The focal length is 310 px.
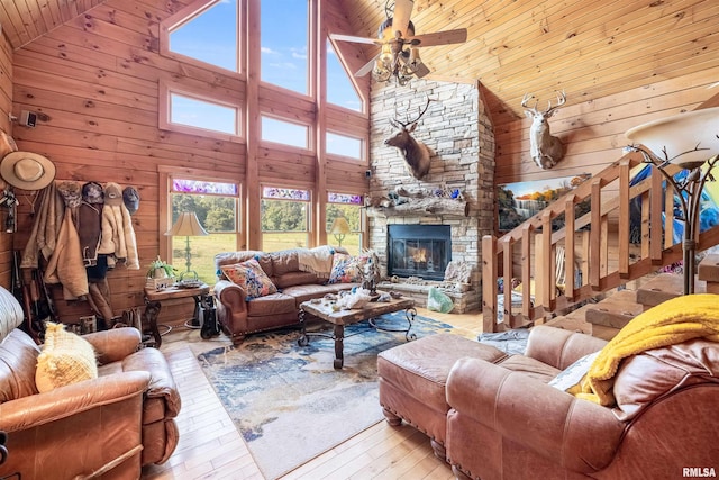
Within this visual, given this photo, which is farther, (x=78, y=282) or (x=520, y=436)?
(x=78, y=282)

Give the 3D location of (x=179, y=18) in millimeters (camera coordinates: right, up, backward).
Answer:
(-2513, 3085, -4328)

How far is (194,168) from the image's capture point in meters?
4.44

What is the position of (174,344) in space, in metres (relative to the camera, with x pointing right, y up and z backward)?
(-2.11, -1.19, -3.54)

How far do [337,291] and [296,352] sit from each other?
1.21 m

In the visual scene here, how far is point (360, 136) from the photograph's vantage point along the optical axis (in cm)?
634

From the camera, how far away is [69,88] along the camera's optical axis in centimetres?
359

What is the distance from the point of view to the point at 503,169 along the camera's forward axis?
5230mm

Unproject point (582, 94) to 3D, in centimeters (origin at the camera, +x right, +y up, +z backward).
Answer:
(311, 202, -433)

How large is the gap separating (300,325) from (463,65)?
471cm

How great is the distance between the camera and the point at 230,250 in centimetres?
484

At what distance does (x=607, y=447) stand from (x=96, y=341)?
275 centimetres

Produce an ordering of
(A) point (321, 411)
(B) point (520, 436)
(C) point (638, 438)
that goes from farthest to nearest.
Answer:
(A) point (321, 411) → (B) point (520, 436) → (C) point (638, 438)

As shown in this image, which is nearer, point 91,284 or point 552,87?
point 91,284

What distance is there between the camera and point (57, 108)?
3531 mm

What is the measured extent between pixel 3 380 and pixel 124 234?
2661 millimetres

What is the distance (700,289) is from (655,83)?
2891 mm

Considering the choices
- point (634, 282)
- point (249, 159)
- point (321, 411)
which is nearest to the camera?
point (321, 411)

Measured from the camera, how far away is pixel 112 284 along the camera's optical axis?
3.84 meters

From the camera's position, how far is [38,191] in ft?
10.8

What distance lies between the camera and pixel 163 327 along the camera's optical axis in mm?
4027

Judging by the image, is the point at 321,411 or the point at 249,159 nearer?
the point at 321,411

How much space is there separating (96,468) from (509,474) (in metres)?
1.84
